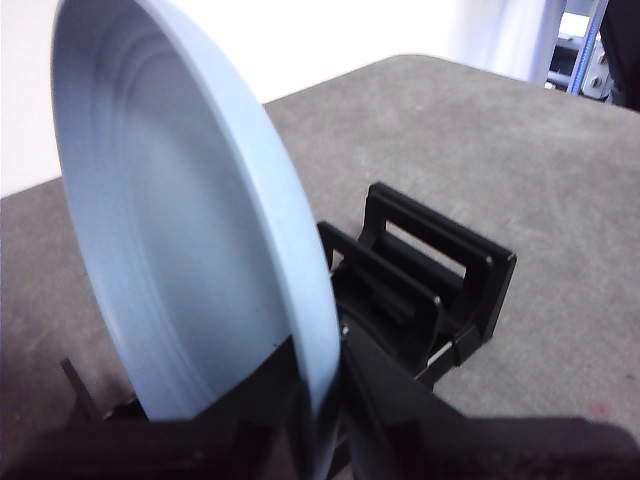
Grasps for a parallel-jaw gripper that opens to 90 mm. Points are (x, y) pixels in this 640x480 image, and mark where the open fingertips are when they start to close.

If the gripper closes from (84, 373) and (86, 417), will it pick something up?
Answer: No

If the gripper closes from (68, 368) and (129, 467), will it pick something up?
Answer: Yes

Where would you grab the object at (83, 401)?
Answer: [[66, 432], [120, 397]]

